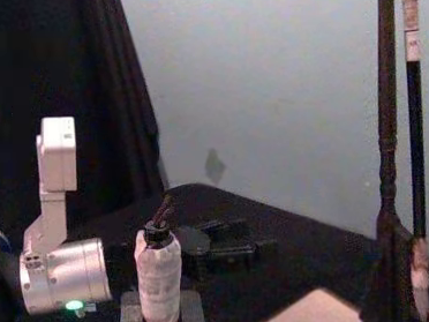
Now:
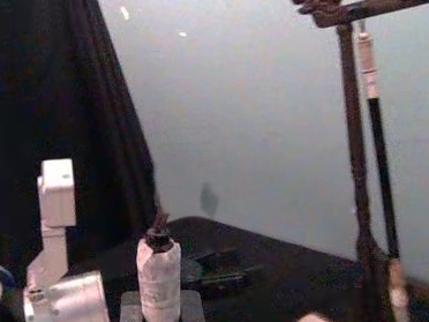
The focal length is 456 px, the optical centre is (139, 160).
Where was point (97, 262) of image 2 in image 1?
[98, 226]
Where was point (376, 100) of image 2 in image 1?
[417, 63]
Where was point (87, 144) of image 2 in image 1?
[90, 105]
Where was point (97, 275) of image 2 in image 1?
[98, 242]
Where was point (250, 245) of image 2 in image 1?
[257, 215]
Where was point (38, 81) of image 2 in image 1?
[42, 36]
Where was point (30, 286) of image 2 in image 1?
[26, 253]
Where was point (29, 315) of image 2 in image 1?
[25, 283]
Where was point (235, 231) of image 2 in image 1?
[242, 200]
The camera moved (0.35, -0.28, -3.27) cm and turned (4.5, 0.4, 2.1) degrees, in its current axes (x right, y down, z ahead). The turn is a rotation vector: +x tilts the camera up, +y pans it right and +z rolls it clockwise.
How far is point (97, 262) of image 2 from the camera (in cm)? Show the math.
Match in image 1: (98, 226)
Lens distortion: small
With the camera's turn undone = (98, 226) rotated by (-4.5, -0.4, -2.1) degrees = (97, 265)
Parallax in y = 265 - 262 = 3 px, too small to triangulate
Estimated depth ≈ 87.5 cm
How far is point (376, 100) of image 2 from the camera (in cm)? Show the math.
Match in image 1: (417, 63)
Lens distortion: small
With the camera's turn undone = (417, 63) rotated by (-4.5, -0.4, -2.1) degrees = (406, 90)
Parallax in x = 406 - 376 = 30 px
Pixels from centre = 406 - 139 = 267 px
Depth = (focal length · move right - pixels from centre · move ahead) / parallax = (456 · 0.35 - 267 · (-3.27)) / 30 = (159.6 - (-873.09)) / 30 = 1032.69 / 30 = 34.4 cm
